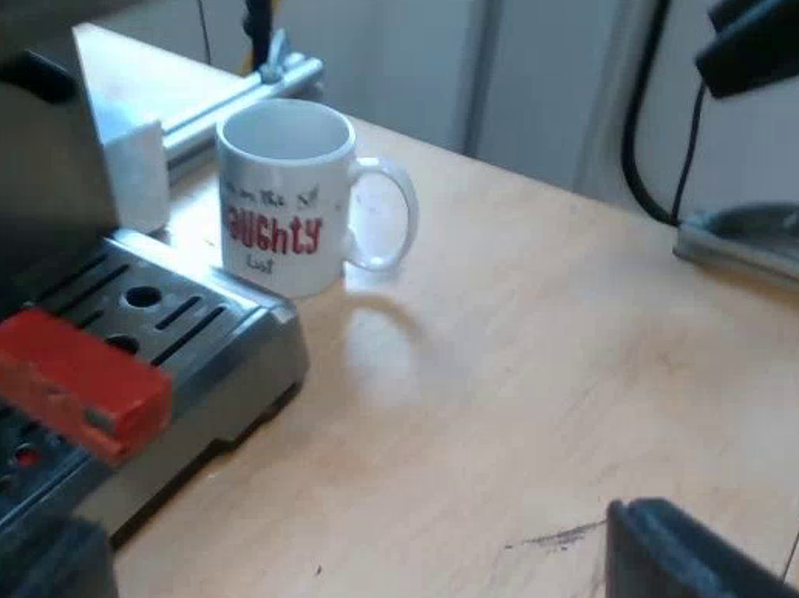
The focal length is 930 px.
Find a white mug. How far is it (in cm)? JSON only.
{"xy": [288, 198], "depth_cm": 53.2}
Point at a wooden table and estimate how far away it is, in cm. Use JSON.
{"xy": [527, 425], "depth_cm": 50.2}
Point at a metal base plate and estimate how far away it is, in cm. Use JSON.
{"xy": [751, 240], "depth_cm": 61.8}
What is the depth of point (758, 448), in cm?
49.6
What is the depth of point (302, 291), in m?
0.580
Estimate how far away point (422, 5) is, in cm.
140.2
